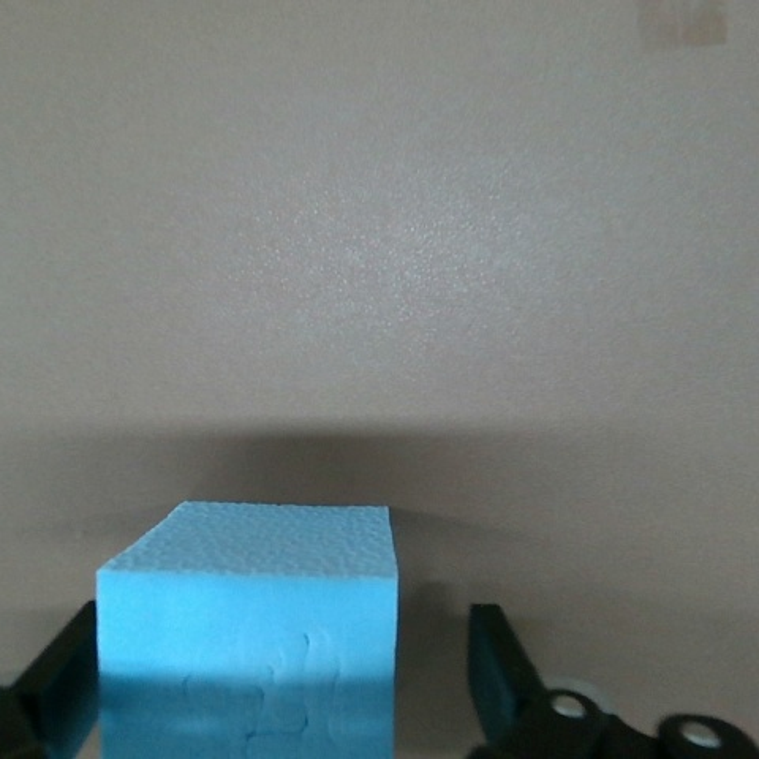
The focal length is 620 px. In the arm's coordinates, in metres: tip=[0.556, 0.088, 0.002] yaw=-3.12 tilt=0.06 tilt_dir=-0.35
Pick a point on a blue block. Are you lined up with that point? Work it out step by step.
Blue block: pixel (250, 609)
Where the gripper would land: (295, 618)
Error right in the image ≈ -0.001 m
Error up in the image ≈ 0.024 m
Image right, in the arm's axes = (cos(yaw), sin(yaw)) = (cos(-3.12), sin(-3.12)) = (-1.000, -0.022)
Image up, in the arm's axes = (-sin(yaw), cos(yaw)) = (0.022, -1.000)
Move = error right × image right + error up × image up = -0.001 × (-1.000, -0.022) + 0.024 × (0.022, -1.000) = (0.002, -0.024) m
Goal = tip + move = (0.556, 0.088) + (0.002, -0.024) = (0.558, 0.064) m
Distance to move = √(0.002² + (-0.024)²) = 0.024 m
Lined up (within 0.02 m)? 0.024 ≥ 0.02, so no
